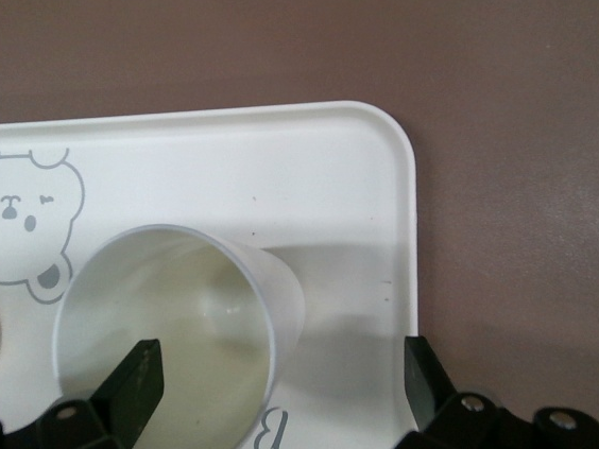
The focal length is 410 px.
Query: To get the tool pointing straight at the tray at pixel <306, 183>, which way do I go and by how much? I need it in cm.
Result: 0.9 right and 6.1 up
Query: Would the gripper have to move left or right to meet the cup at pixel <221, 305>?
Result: left
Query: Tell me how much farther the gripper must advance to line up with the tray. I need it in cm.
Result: 5.0
